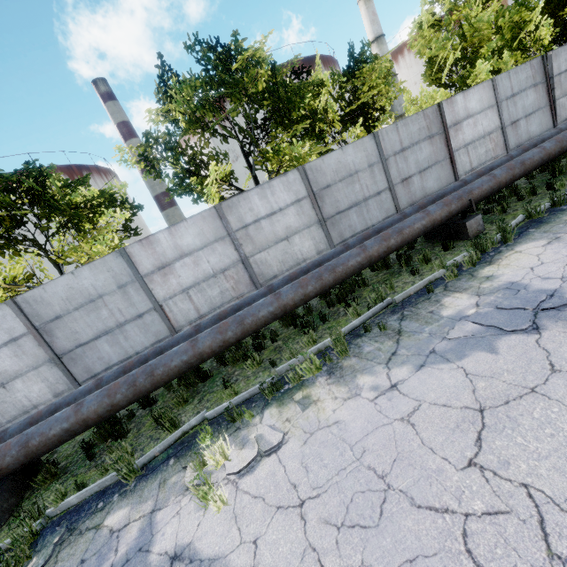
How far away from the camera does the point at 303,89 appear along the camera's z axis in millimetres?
9688

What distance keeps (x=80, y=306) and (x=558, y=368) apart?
9.80 meters

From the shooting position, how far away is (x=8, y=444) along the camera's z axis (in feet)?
17.0

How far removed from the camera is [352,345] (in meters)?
5.56

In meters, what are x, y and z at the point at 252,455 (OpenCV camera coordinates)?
(-0.45, 2.45, 4.03)

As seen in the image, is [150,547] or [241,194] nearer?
[150,547]

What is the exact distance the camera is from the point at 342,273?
6570 millimetres

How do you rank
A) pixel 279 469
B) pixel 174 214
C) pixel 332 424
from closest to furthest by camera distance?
1. pixel 279 469
2. pixel 332 424
3. pixel 174 214

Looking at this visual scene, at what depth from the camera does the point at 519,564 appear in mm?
2096

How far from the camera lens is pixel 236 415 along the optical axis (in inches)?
190

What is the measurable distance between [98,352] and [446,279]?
919cm

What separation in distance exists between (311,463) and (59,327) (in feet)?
25.0

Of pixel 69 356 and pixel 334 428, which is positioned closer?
pixel 334 428

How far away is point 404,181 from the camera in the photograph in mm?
10172

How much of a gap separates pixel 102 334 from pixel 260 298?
4.72 m

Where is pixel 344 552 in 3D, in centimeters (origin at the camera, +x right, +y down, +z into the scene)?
(56, 249, 262)

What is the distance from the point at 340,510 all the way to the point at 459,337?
306cm

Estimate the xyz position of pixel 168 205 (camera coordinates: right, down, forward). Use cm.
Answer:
(-2495, -1686, 6166)

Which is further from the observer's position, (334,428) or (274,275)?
(274,275)

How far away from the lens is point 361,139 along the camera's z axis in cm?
936

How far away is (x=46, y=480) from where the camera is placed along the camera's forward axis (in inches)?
227

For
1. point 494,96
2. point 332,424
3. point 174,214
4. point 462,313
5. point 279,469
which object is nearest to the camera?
point 279,469

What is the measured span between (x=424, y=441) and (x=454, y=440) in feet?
1.01
